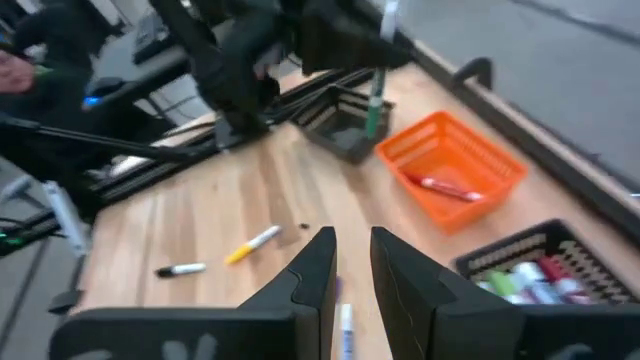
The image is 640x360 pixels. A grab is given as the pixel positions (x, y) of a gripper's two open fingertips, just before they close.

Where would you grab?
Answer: [[433, 196], [438, 176]]

